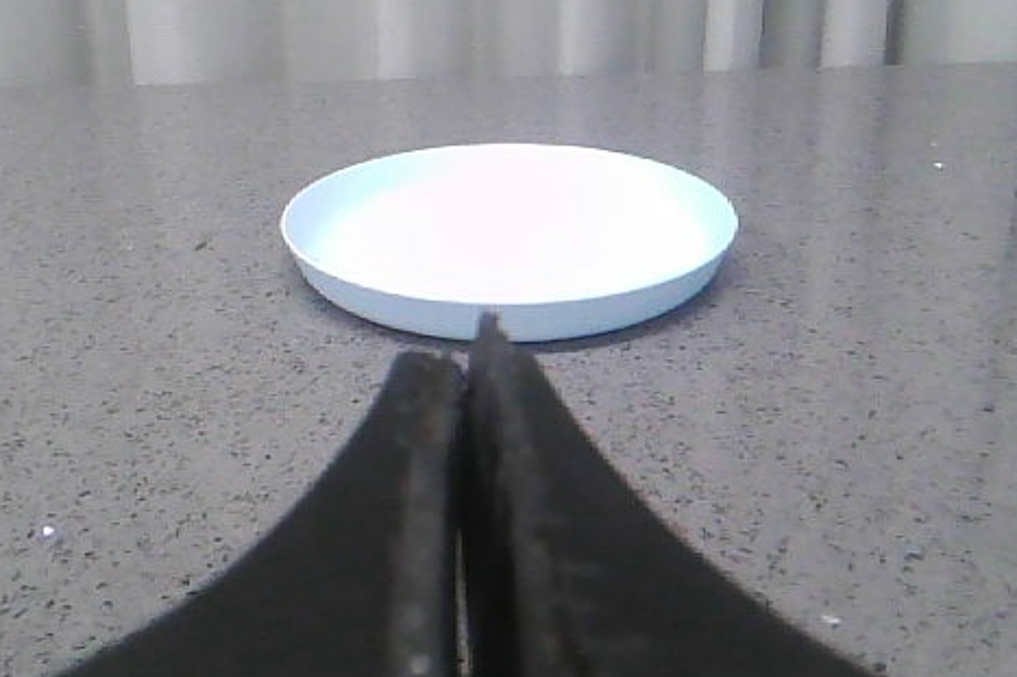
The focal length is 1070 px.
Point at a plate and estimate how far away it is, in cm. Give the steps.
Position in the image: (578, 242)
Edge pixels: (286, 242), (730, 242)
Apparent size = 730 − 286 = 444 px
True size ≈ 17.5 cm
Distance from the camera = focal length × true size / apparent size = 1070 × 17.5 / 444 = 42.2 cm
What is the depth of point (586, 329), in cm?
36.7
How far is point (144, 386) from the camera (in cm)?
34.7
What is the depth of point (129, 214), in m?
0.505
